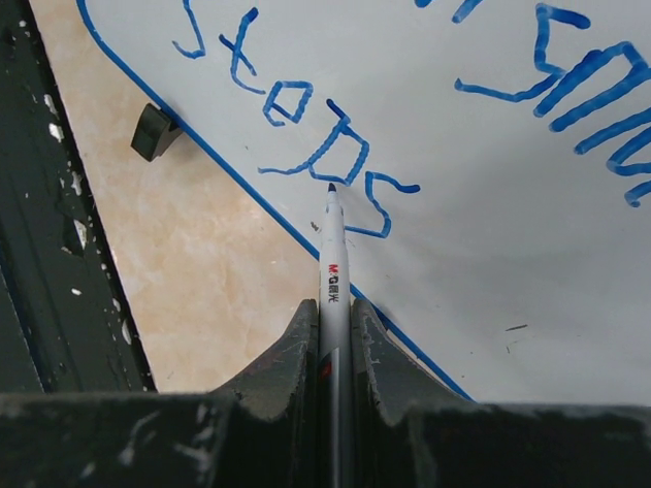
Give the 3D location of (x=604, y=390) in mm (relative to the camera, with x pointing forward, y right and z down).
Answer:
(160, 105, 55)

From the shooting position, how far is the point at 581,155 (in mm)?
114

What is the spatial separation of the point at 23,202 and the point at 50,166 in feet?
0.092

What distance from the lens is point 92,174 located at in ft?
0.887

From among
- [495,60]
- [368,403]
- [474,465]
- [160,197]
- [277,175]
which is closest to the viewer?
[474,465]

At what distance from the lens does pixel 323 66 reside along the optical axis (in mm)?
152

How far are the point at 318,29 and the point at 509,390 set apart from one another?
0.168 metres

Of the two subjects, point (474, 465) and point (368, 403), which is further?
point (368, 403)

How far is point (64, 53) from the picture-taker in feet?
0.873

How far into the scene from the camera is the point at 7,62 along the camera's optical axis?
10.63 inches

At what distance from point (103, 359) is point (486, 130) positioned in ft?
0.847

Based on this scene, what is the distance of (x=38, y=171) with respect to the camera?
0.273 m

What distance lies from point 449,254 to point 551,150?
60mm

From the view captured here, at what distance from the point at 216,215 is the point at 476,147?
16.8 centimetres

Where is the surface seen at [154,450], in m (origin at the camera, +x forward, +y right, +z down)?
(0.032, -0.012, 0.015)

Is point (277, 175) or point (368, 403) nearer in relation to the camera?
point (368, 403)

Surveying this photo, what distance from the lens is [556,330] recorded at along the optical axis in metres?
0.156

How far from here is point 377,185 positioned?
0.170m

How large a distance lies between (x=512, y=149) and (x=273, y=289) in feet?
0.547

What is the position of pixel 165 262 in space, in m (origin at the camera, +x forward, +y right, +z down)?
(0.268, -0.094, 0.011)

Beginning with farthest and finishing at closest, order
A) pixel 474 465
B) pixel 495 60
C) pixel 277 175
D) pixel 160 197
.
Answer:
1. pixel 160 197
2. pixel 277 175
3. pixel 495 60
4. pixel 474 465

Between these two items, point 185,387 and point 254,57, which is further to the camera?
point 185,387

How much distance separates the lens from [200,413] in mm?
34
